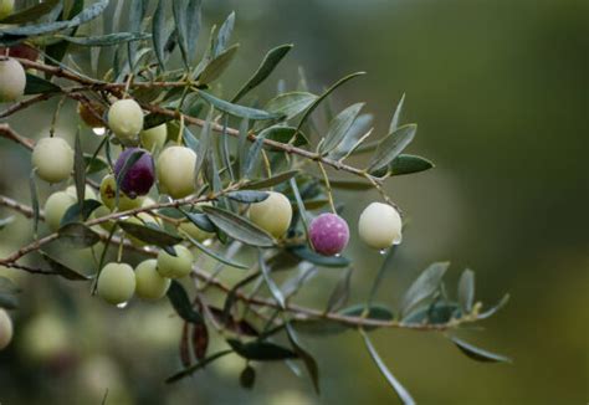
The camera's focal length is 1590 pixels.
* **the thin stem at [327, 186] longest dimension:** 2.0 cm
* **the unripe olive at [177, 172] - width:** 1.3 cm
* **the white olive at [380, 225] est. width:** 1.7 cm
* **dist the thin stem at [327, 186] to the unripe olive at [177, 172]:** 5.8 cm
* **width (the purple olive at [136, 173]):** 1.4 cm
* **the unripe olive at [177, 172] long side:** 1.9 cm
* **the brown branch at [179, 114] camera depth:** 60.5 cm
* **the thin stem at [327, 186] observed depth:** 60.5 cm
